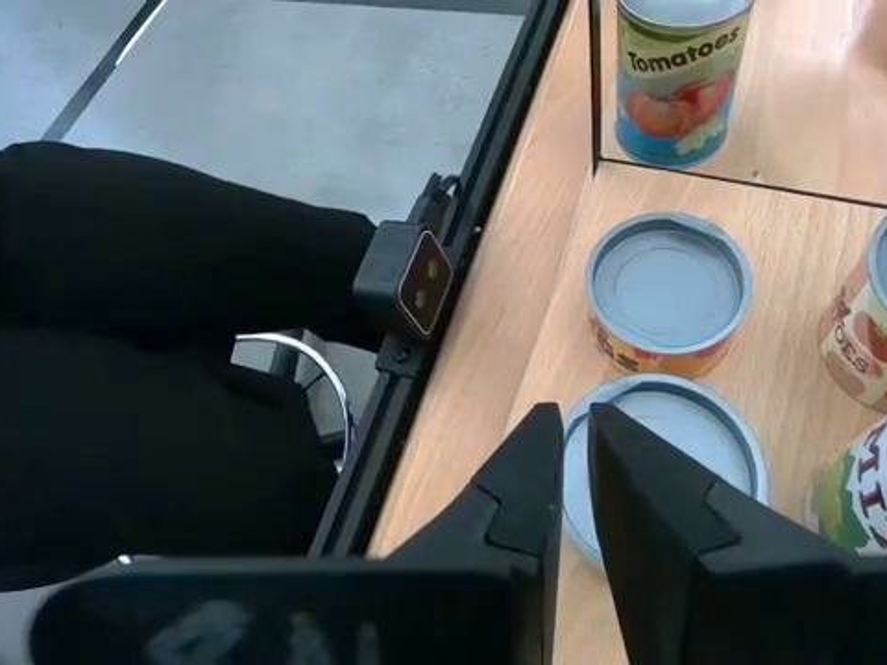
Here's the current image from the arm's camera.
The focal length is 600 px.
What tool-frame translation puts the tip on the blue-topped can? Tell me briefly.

Move the gripper 62 millimetres right, 87 millimetres up and 208 millimetres forward.

